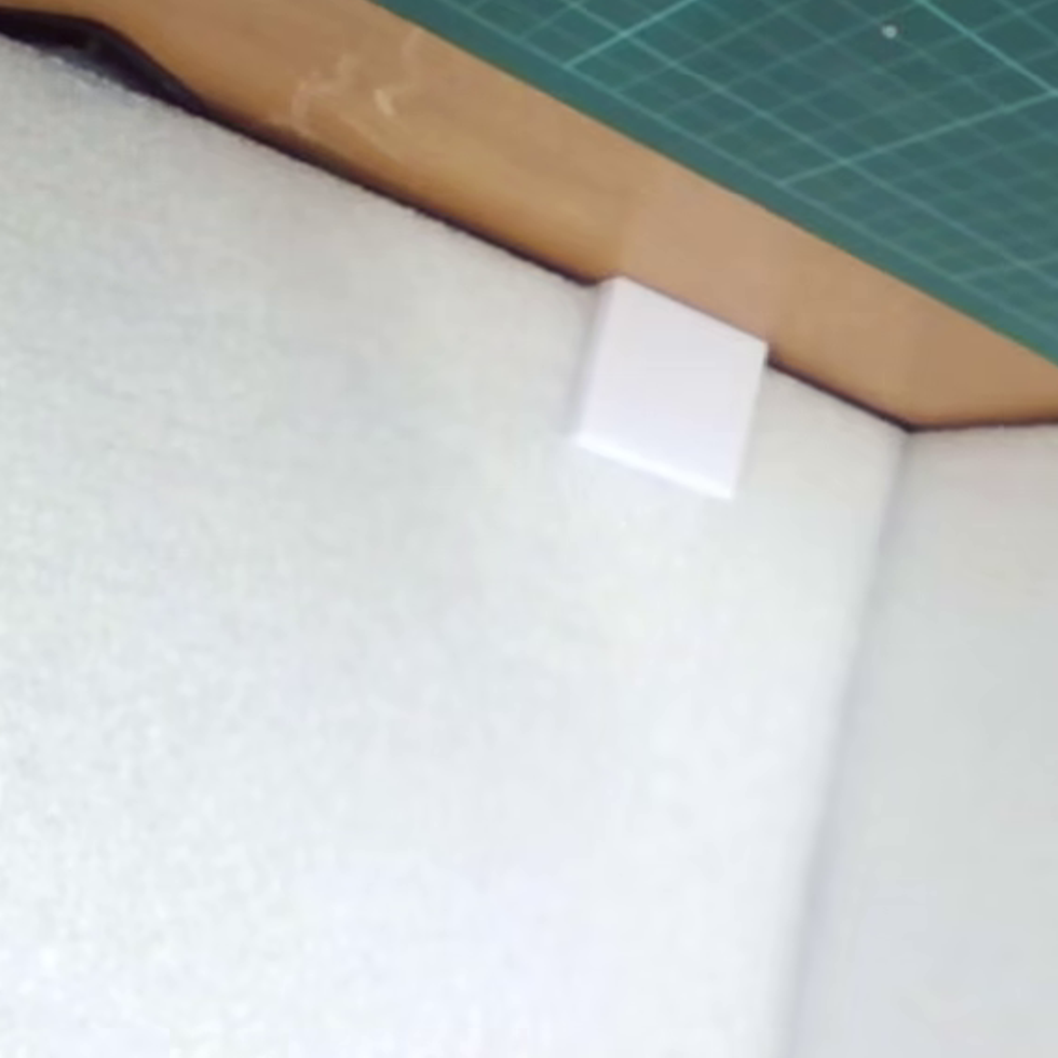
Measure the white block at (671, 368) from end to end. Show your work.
Actual span ≈ 6.7 cm
Edges: (647, 469), (687, 308)
Apparent span = √((687 − 647)² + (469 − 308)²) = 166 px
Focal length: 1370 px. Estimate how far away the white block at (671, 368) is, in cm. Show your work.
Depth = focal length × actual span ÷ apparent span = 1370 × 6.7 ÷ 166 = 55.3 cm
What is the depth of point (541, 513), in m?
0.52
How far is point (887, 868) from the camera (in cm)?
56.9
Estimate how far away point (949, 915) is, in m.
0.54
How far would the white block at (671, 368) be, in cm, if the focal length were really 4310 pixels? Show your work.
Depth = focal length × actual span ÷ apparent span = 4310 × 6.7 ÷ 166 = 174.0 cm
